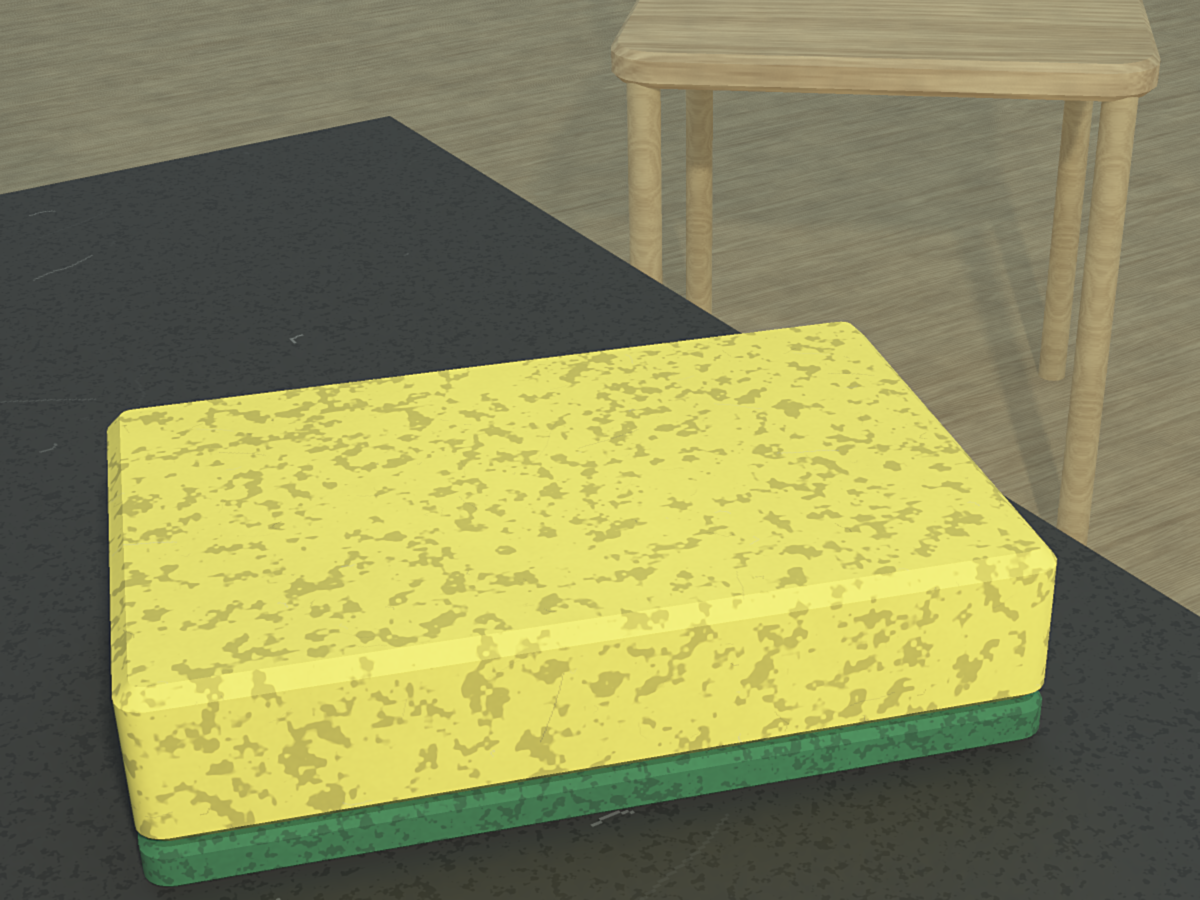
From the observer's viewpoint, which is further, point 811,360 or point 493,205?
point 493,205

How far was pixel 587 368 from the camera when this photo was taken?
0.276 m

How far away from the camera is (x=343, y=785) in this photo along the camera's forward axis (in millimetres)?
218

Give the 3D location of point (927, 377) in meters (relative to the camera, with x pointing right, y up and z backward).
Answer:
(0.351, 0.078, -2.021)

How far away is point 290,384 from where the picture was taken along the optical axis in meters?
0.337

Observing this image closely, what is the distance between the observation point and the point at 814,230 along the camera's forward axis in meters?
2.397

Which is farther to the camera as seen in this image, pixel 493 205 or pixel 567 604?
pixel 493 205

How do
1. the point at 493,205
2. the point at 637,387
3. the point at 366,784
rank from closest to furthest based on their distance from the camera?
the point at 366,784 < the point at 637,387 < the point at 493,205

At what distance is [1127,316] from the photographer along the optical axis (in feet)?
7.040

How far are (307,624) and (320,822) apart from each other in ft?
0.078

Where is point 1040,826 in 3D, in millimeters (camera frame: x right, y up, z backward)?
(53, -45, -226)

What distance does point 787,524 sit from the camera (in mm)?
236

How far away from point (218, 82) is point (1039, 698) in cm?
291.6

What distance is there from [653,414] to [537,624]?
0.177 feet

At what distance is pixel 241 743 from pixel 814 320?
6.475 feet

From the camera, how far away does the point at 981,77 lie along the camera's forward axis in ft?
4.846

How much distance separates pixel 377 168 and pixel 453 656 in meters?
0.241

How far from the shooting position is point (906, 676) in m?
0.230

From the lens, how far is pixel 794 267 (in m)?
2.294

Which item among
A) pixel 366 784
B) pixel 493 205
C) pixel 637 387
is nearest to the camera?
pixel 366 784

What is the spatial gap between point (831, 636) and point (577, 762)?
0.111ft

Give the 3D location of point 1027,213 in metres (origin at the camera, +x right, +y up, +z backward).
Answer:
(0.552, 0.305, -2.431)
